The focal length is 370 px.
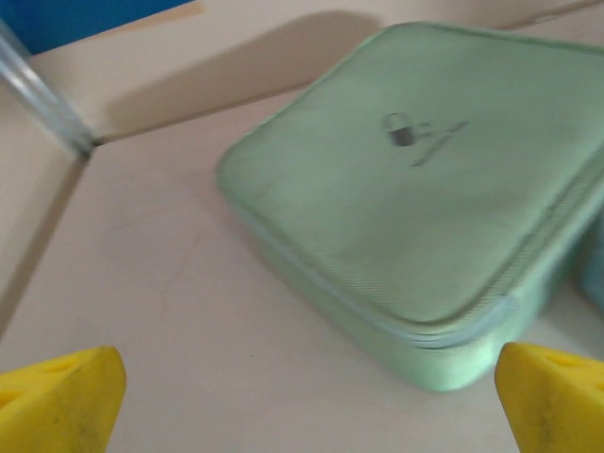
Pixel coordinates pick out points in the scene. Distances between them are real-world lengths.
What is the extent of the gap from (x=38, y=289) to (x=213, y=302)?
22.5 centimetres

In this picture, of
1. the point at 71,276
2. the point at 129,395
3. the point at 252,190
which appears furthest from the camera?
the point at 71,276

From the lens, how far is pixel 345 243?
0.706ft

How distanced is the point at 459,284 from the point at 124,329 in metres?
0.29

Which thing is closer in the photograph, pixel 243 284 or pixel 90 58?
pixel 243 284

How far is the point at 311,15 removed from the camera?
0.47 metres

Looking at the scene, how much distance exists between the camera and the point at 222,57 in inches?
20.06

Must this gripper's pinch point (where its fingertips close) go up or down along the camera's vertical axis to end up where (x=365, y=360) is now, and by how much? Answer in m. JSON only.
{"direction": "down", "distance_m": 0.060}

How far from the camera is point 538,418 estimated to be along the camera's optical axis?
7.8 centimetres

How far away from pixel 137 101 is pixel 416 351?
1.781 feet

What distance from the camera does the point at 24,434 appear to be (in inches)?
2.50

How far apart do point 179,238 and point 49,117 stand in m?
0.34

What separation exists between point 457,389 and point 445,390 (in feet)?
0.04

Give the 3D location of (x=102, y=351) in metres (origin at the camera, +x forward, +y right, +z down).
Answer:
(0.087, -0.047, 0.030)

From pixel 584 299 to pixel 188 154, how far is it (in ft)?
1.44

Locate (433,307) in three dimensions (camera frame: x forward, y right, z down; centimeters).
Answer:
(17.8, 6.3, 3.9)

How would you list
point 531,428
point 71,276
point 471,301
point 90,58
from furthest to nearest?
point 90,58 > point 71,276 > point 471,301 > point 531,428

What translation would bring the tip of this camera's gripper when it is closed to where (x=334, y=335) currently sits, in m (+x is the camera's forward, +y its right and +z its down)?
(0.184, 0.022, 0.047)

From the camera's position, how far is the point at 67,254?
1.401 feet

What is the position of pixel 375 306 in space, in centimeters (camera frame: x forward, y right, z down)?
(18.7, 3.7, 4.1)

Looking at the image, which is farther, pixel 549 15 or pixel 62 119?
pixel 62 119

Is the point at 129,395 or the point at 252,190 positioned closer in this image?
the point at 252,190

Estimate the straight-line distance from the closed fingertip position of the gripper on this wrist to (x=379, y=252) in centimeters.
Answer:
12.1

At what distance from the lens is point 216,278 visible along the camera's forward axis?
34.3cm

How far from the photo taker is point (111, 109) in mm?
564

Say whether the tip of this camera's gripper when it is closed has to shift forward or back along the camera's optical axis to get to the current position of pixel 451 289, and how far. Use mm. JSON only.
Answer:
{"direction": "forward", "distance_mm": 87}

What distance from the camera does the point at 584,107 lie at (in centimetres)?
23.0
